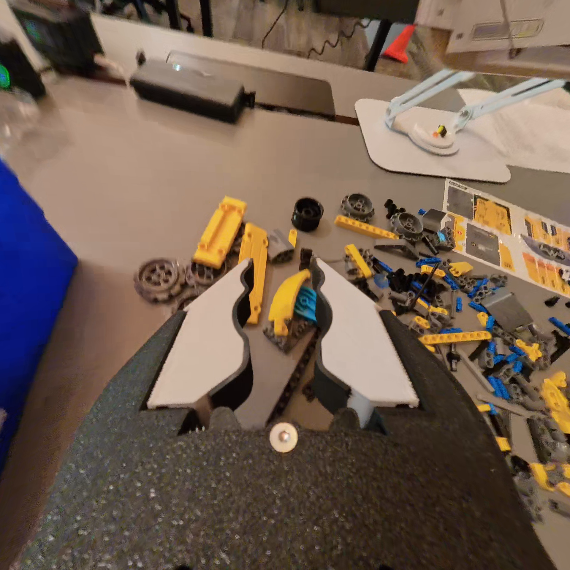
Looking at pixel (159, 397) and pixel (282, 84), the one further back is pixel (282, 84).
Of pixel (60, 94) and pixel (268, 244), the shallower in depth is pixel (268, 244).
The camera sees pixel (60, 41) at a depth of 282 mm.
The distance between the lens and pixel (361, 267) is 238 mm.
Along the camera's viewing axis, pixel (3, 134) is 223 mm out.
